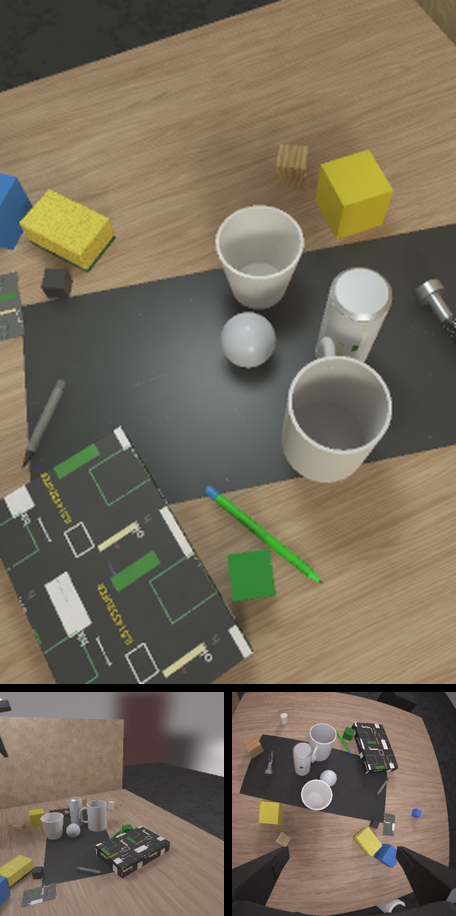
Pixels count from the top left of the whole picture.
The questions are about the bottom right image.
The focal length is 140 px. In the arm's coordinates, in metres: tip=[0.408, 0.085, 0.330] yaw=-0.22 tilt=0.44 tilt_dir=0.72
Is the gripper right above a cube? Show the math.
Cube: at (283, 839)
Spot straight below the gripper: (315, 835)
Error right in the picture ~ -0.098 m
Error up in the picture ~ -0.011 m
Picture right, in the arm's axes = (cos(yaw), sin(yaw)) = (cos(-0.22), sin(-0.22)) = (0.976, -0.218)
Picture up, in the arm's axes = (-sin(yaw), cos(yaw)) = (0.218, 0.976)
Move = error right * picture right + error up * picture up = -0.098 * (0.976, -0.218) + (-0.011) * (0.218, 0.976) = (-0.098, 0.011) m
New position = tip + move = (0.408, 0.085) + (-0.098, 0.011) = (0.310, 0.096) m
Distance to move = sqrt((-0.098)**2 + 0.011**2) = 0.099 m
Lined up (within 0.02 m)? 0.099 >= 0.02, so no
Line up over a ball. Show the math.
Ball: at (329, 777)
Spot straight below the gripper: (315, 835)
Error right in the picture ~ 0.033 m
Error up in the picture ~ 0.182 m
Picture right, in the arm's axes = (cos(yaw), sin(yaw)) = (cos(-0.22), sin(-0.22)) = (0.976, -0.218)
Picture up, in the arm's axes = (-sin(yaw), cos(yaw)) = (0.218, 0.976)
Move = error right * picture right + error up * picture up = 0.033 * (0.976, -0.218) + 0.182 * (0.218, 0.976) = (0.072, 0.170) m
New position = tip + move = (0.408, 0.085) + (0.072, 0.170) = (0.480, 0.255) m
Distance to move = sqrt(0.072**2 + 0.170**2) = 0.185 m
Lined up already (within 0.02 m)? 0.185 >= 0.02, so no
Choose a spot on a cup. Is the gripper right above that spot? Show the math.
Cup: at (316, 795)
Spot straight below the gripper: (315, 835)
Error right in the picture ~ 0.001 m
Error up in the picture ~ 0.137 m
Picture right, in the arm's axes = (cos(yaw), sin(yaw)) = (cos(-0.22), sin(-0.22)) = (0.976, -0.218)
Picture up, in the arm's axes = (-sin(yaw), cos(yaw)) = (0.218, 0.976)
Move = error right * picture right + error up * picture up = 0.001 * (0.976, -0.218) + 0.137 * (0.218, 0.976) = (0.031, 0.133) m
New position = tip + move = (0.408, 0.085) + (0.031, 0.133) = (0.439, 0.218) m
Distance to move = sqrt(0.031**2 + 0.133**2) = 0.137 m
Lined up (within 0.02 m)? 0.137 >= 0.02, so no
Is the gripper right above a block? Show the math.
Block: at (270, 812)
Spot straight below the gripper: (315, 835)
Error right in the picture ~ -0.137 m
Error up in the picture ~ 0.064 m
Picture right, in the arm's axes = (cos(yaw), sin(yaw)) = (cos(-0.22), sin(-0.22)) = (0.976, -0.218)
Picture up, in the arm's axes = (-sin(yaw), cos(yaw)) = (0.218, 0.976)
Move = error right * picture right + error up * picture up = -0.137 * (0.976, -0.218) + 0.064 * (0.218, 0.976) = (-0.120, 0.092) m
New position = tip + move = (0.408, 0.085) + (-0.120, 0.092) = (0.288, 0.177) m
Distance to move = sqrt((-0.120)**2 + 0.092**2) = 0.151 m
Lined up (within 0.02 m)? 0.151 >= 0.02, so no
